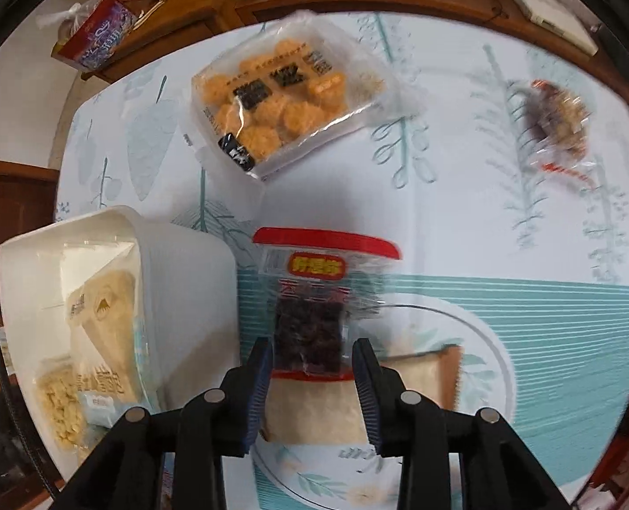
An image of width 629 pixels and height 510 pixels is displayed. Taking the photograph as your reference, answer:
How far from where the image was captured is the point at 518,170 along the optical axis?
12.8cm

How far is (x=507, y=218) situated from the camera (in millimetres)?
131

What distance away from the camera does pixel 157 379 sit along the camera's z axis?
75mm

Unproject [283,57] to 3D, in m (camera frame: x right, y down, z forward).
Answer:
(-0.016, -0.106, 0.115)

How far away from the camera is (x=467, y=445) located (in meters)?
0.058

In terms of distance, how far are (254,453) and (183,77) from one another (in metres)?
0.303

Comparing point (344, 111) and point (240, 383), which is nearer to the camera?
point (240, 383)

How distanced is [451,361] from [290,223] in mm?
121

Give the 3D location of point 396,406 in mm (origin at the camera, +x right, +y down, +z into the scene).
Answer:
(26, 47, 73)

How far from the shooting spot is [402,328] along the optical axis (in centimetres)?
14.2

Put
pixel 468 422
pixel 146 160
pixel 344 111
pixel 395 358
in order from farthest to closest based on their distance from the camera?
1. pixel 146 160
2. pixel 395 358
3. pixel 344 111
4. pixel 468 422

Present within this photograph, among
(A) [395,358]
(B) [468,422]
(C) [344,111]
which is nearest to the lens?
(B) [468,422]

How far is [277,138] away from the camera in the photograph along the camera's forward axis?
11.9 centimetres

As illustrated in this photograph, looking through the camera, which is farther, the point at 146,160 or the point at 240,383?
the point at 146,160

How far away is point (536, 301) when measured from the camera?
12.6 cm

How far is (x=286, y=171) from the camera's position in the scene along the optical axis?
152 mm

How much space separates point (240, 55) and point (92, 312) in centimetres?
18.4

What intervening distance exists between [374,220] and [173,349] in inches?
4.58

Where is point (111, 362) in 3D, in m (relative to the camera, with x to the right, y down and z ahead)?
(-0.127, 0.064, 0.123)

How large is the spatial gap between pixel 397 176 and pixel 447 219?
0.121ft

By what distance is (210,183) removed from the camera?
161 mm

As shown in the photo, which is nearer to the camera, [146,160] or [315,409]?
[315,409]

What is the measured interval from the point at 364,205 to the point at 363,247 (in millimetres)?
24
